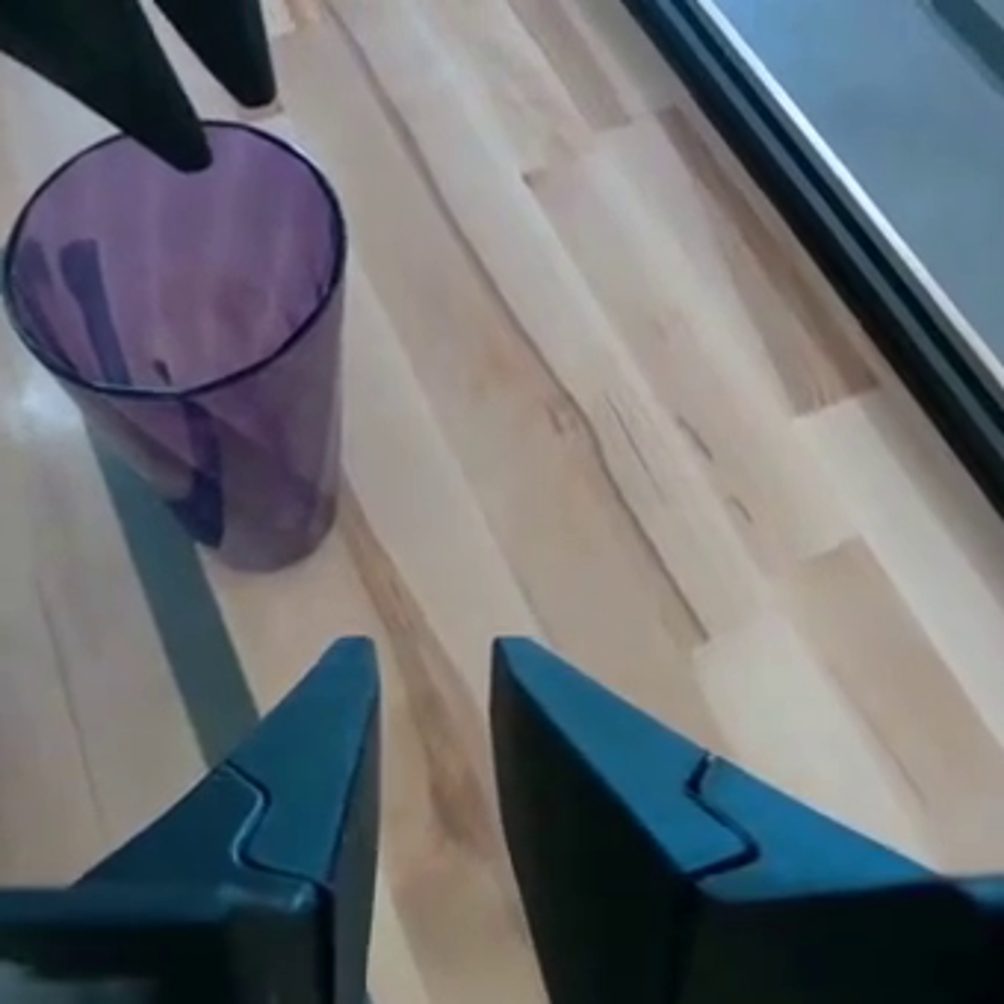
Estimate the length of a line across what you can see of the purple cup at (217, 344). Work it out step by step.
True span ≈ 8.1 cm
Edge pixels: (22, 339), (338, 348)
Span in the image = √((338 - 22)² + (348 - 339)²) = 316 px
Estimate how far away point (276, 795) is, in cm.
6.9
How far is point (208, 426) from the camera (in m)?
0.25
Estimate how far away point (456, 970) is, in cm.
31.7
